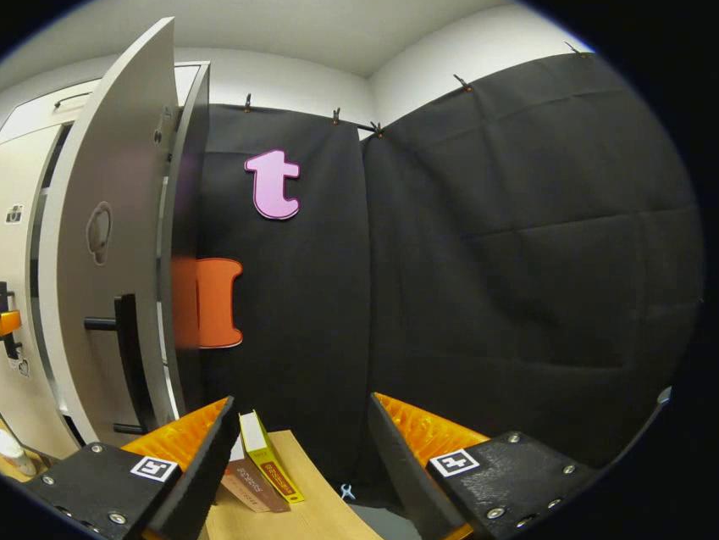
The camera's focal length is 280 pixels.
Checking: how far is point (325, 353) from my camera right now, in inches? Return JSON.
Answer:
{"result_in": 18.2}
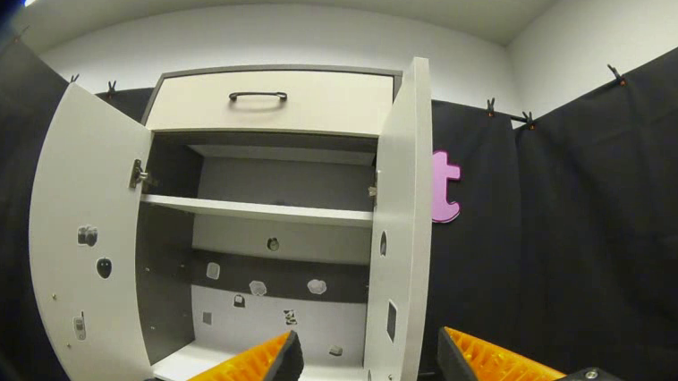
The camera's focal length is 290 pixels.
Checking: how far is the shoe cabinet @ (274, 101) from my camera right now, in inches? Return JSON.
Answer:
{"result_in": 14.5}
